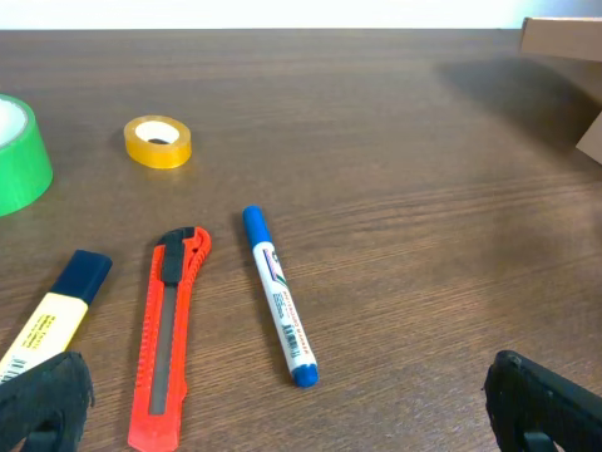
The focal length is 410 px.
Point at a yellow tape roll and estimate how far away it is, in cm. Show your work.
Pixel: (157, 136)
Opposite edges: (126, 142), (190, 142)
Apparent size = 190 − 126 = 64 px
Physical size ≈ 5.3 cm
Distance = focal length × physical size ÷ apparent size = 410 × 5.3 ÷ 64 = 34.0 cm
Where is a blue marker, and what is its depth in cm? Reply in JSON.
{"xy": [301, 363], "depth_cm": 22.7}
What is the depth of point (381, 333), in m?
0.266
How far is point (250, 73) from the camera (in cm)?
49.3
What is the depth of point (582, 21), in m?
0.461
